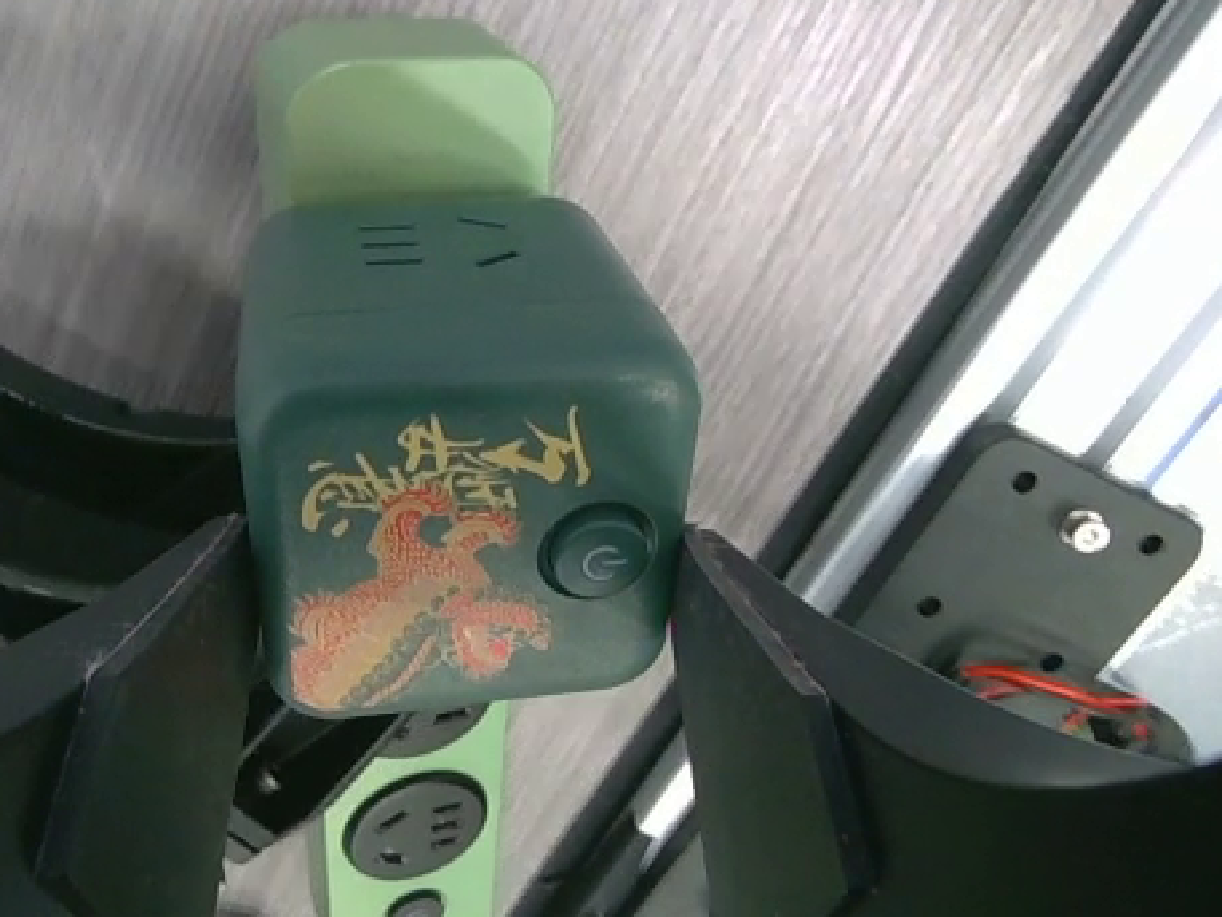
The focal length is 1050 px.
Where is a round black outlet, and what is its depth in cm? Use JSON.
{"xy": [421, 819], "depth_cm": 25.2}
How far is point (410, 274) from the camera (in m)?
0.14
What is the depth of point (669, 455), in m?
0.13
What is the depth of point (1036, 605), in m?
0.27
